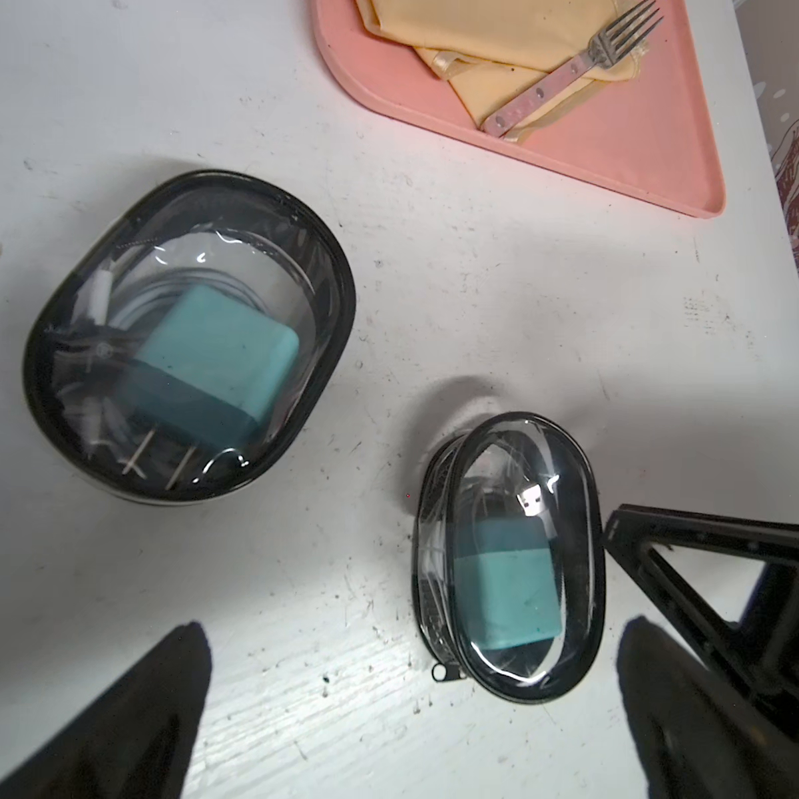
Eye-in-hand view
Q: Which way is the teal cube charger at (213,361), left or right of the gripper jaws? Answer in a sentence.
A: The teal cube charger at (213,361) is positioned to the gripper's left.
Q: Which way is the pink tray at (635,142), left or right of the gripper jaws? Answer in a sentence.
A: The pink tray at (635,142) is positioned to the gripper's right.
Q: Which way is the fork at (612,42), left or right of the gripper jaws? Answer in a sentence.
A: The fork at (612,42) is positioned to the gripper's right.
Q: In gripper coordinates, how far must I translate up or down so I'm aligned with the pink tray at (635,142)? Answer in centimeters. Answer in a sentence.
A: For the arm to point straight at the pink tray at (635,142), its up/down shift in the gripper frame is 9 centimeters up.
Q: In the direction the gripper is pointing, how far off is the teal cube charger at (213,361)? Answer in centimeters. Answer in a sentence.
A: In the gripper's forward direction, the gap from the tips to the teal cube charger at (213,361) measures 6 centimeters.
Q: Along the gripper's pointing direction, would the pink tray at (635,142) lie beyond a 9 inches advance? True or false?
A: true
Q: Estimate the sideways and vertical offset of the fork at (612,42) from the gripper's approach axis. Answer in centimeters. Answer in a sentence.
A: The in-plane displacement from the gripper axis to the fork at (612,42) amounts to 15 centimeters right and 15 centimeters up.
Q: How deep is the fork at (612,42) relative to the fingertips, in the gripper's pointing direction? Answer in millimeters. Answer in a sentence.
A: The approach depth from the fingertips to the fork at (612,42) is about 351 millimeters.
